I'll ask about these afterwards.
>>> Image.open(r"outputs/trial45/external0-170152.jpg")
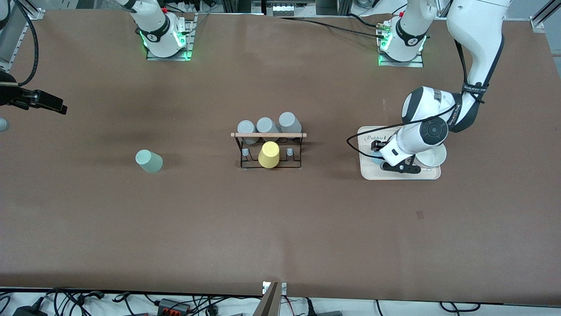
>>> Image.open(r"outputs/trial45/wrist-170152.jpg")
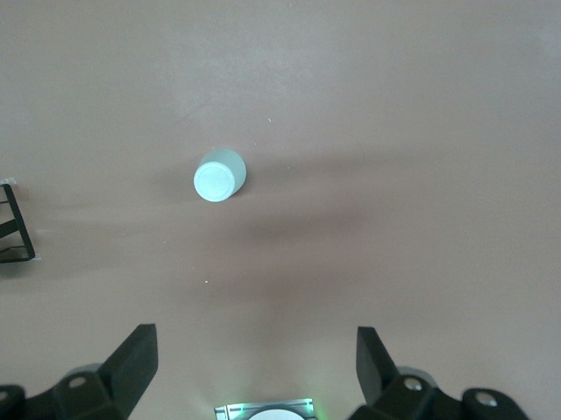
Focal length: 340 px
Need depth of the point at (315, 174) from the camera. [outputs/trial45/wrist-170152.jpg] I'd say 548 millimeters.
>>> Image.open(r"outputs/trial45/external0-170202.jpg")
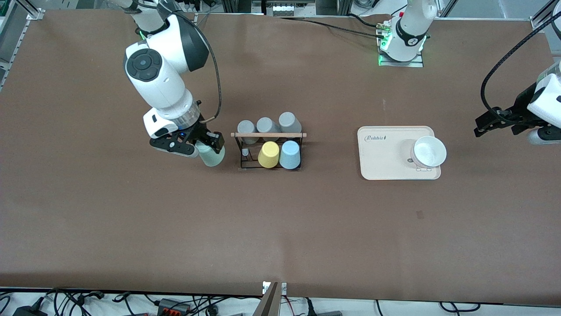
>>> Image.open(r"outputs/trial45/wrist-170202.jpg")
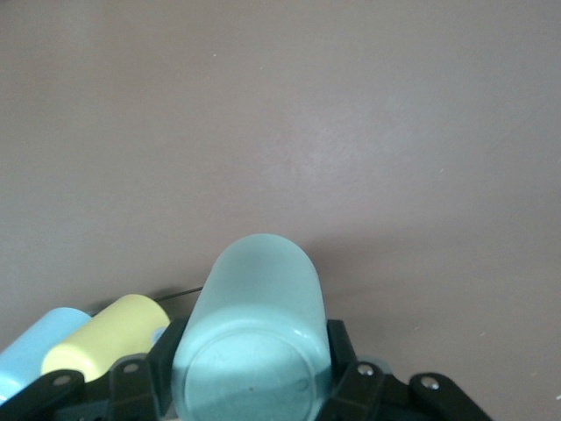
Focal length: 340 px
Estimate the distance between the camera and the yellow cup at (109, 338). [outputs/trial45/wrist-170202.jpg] Roughly 288 millimeters from the viewpoint.
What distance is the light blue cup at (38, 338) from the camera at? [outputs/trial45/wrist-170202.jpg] Somewhere near 306 millimeters.
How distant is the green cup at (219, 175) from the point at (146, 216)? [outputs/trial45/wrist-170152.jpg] I'd say 182 millimeters.
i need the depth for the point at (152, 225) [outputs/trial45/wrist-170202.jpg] Its depth is about 413 millimeters.
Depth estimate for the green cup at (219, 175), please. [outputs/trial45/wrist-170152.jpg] Approximately 462 millimeters.
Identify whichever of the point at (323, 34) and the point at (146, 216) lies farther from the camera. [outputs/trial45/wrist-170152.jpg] The point at (146, 216), by depth.
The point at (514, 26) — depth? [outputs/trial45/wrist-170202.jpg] It's 347 millimeters away.
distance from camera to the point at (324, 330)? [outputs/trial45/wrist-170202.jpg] About 133 millimeters from the camera.
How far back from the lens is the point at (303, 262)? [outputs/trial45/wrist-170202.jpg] Somewhere near 189 millimeters.
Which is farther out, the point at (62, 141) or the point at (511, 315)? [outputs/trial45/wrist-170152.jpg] That would be the point at (511, 315).
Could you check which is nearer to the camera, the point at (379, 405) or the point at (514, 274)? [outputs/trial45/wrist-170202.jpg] The point at (379, 405) is the nearer one.
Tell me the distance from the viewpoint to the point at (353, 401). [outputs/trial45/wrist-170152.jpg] Depth: 688 millimeters.
